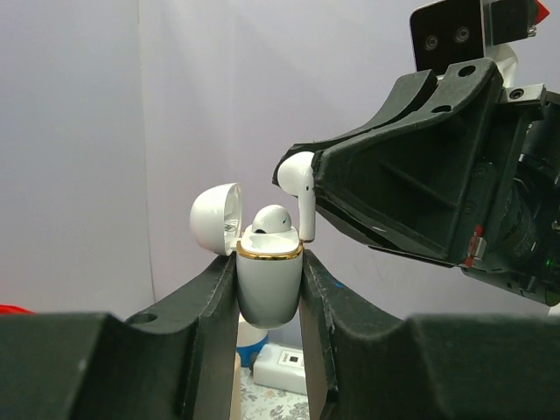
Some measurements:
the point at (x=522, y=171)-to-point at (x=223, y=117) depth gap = 535 mm
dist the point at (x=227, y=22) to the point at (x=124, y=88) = 272 mm
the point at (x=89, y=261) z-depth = 739 mm
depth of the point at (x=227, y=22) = 712 mm
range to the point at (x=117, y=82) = 748 mm
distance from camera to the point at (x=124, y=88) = 768 mm
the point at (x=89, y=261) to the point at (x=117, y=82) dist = 395 mm
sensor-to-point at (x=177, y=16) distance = 747 mm
